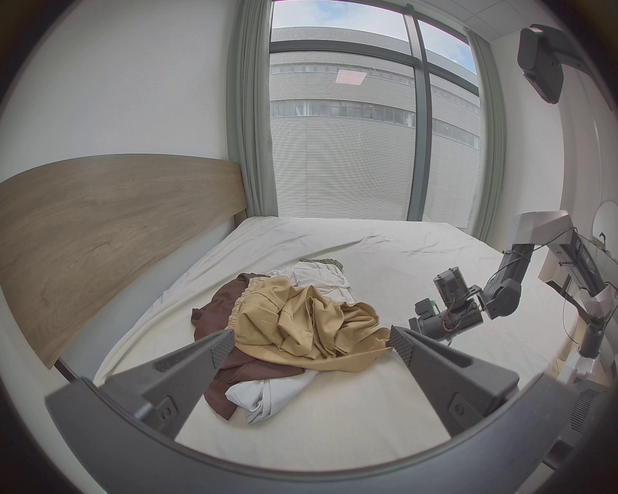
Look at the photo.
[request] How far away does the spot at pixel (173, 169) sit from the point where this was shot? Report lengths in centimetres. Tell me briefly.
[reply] Somewhere near 54.3 cm.
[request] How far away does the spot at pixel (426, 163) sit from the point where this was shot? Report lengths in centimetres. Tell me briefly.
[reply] Somewhere near 123.1 cm.
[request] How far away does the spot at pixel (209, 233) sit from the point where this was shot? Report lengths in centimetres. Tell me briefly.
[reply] Somewhere near 87.8 cm.
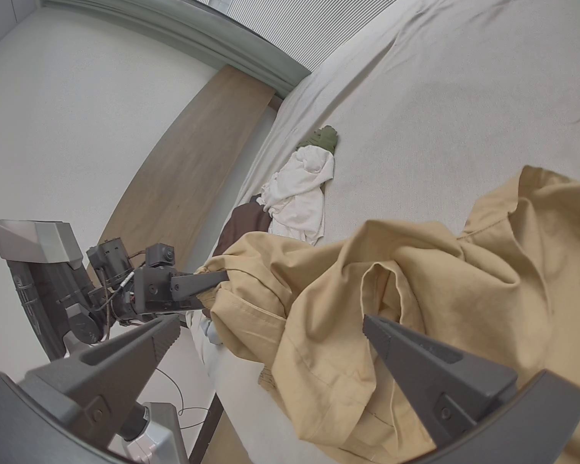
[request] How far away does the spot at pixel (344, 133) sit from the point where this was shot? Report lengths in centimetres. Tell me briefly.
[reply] Somewhere near 39.1 cm.
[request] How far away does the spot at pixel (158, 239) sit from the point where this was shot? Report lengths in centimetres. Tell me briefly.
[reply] Somewhere near 75.0 cm.
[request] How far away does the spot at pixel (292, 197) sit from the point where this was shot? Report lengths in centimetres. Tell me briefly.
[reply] Somewhere near 37.6 cm.
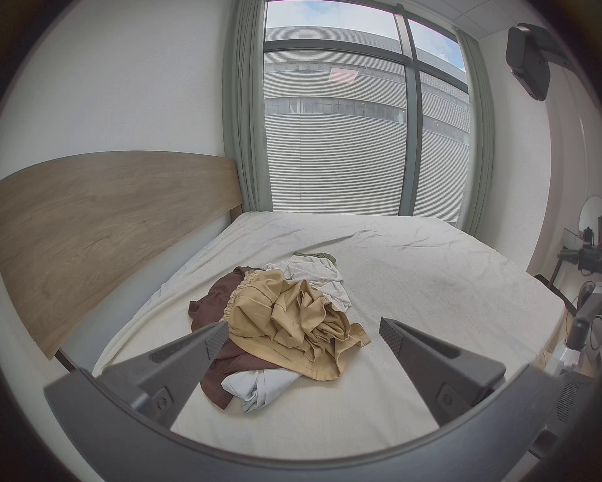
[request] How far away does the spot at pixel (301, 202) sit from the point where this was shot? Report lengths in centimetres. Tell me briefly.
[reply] Somewhere near 150.3 cm.
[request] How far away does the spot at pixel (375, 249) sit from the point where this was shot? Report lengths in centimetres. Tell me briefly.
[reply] Somewhere near 75.9 cm.
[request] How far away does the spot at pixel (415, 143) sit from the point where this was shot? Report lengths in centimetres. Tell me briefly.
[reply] Somewhere near 117.5 cm.
